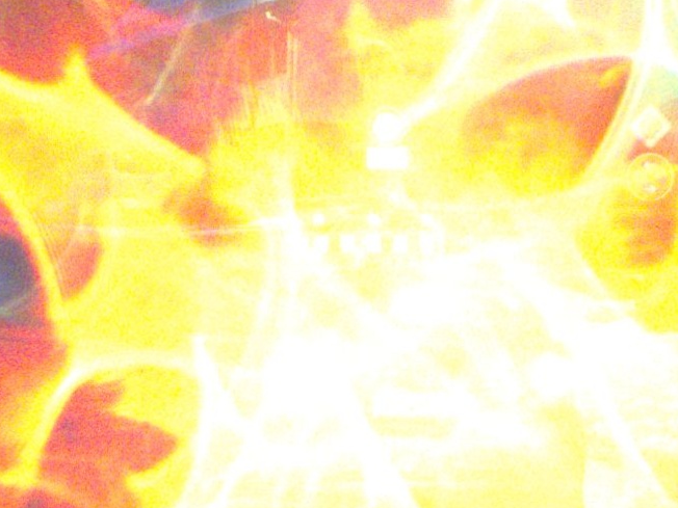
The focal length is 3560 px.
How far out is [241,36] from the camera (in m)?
54.8

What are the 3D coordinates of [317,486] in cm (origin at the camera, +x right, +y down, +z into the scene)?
(-11, 113, 1741)

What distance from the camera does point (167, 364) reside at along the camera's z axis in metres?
17.5

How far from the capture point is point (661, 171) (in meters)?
44.6

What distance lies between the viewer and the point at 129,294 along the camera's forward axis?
689 inches

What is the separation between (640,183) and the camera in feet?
146

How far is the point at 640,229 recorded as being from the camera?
44600 mm

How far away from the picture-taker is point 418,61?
54824mm

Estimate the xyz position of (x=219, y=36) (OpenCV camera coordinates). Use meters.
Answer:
(-1.82, -3.31, 54.82)

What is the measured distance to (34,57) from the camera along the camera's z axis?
5531 centimetres

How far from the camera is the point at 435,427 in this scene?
1734 cm

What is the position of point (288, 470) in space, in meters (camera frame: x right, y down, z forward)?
(-0.25, 1.05, 17.41)
